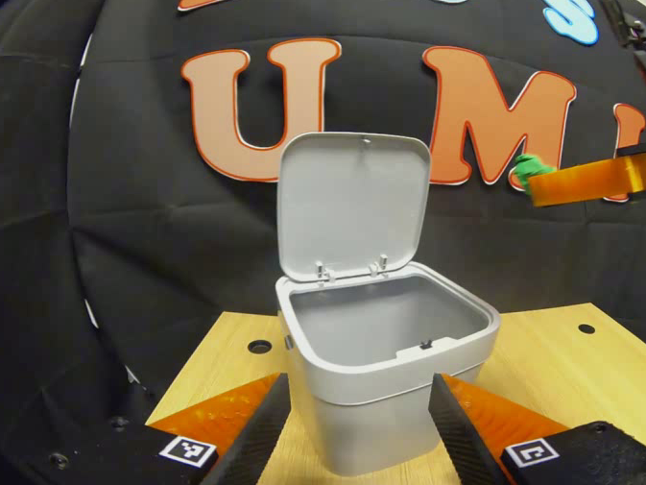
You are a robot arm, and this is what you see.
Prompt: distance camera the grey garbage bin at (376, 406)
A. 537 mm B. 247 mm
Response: B. 247 mm

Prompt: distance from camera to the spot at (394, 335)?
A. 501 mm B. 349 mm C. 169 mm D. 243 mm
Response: A. 501 mm

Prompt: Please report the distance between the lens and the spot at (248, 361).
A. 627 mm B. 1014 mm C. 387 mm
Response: A. 627 mm

